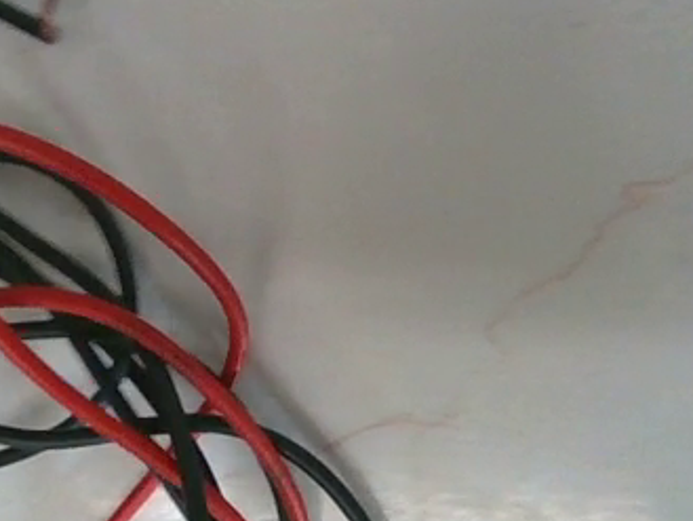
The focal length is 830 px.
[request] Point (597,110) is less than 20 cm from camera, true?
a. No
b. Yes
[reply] b
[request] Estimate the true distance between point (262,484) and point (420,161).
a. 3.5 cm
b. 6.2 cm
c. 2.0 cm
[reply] b
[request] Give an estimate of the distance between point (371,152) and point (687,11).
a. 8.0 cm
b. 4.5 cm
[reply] b
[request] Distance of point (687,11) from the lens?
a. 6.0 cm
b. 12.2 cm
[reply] b
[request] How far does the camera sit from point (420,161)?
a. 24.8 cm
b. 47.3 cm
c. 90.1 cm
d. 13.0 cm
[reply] d
